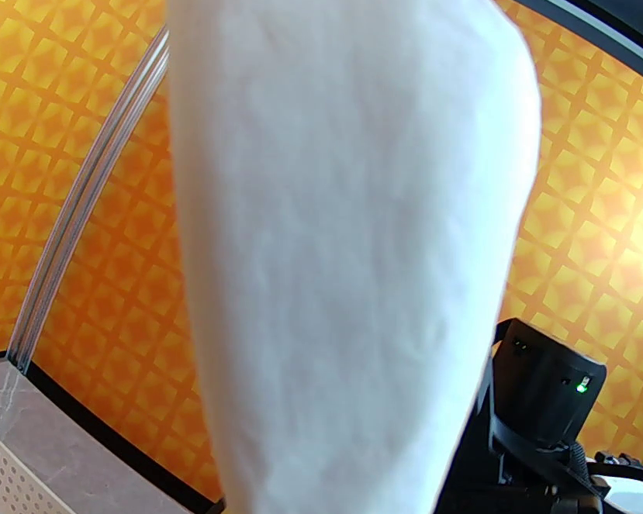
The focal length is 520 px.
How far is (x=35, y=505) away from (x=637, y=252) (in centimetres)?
83.1

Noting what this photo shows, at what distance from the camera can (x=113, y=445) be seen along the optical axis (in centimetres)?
75.6

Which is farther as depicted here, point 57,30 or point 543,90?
point 543,90

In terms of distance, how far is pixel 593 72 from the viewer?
66.5 centimetres

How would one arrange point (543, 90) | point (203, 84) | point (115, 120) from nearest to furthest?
point (203, 84), point (543, 90), point (115, 120)

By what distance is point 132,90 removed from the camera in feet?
2.522

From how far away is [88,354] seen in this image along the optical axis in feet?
2.630

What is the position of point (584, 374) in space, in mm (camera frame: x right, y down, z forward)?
(129, 55, 226)

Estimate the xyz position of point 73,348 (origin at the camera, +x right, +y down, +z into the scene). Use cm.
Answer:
(-42.4, 15.0, 80.9)

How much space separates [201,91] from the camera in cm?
4.6

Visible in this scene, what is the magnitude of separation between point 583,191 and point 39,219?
0.822m

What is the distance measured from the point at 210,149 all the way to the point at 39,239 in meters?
0.845

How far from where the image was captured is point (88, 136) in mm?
753

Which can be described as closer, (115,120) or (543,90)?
(543,90)

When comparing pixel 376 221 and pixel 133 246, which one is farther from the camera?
pixel 133 246

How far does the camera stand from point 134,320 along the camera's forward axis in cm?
78.5

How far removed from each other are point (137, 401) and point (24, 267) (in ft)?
0.967

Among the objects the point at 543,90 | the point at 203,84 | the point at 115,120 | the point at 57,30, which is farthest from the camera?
the point at 115,120

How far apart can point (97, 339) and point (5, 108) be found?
41.1cm

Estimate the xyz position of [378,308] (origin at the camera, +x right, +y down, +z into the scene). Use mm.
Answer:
(5, 5, 47)

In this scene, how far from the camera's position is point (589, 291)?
2.156 ft

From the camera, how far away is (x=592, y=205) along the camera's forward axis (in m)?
0.661

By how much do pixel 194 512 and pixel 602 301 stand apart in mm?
672
